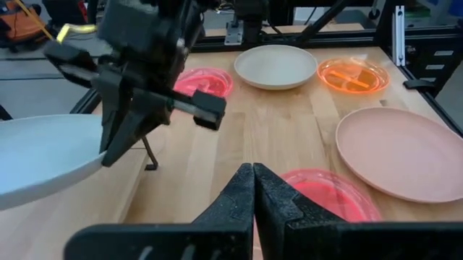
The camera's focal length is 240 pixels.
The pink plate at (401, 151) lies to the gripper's right.
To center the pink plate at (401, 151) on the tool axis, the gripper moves 0.264 metres right and 0.104 metres down.
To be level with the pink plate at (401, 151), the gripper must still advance 0.252 metres.
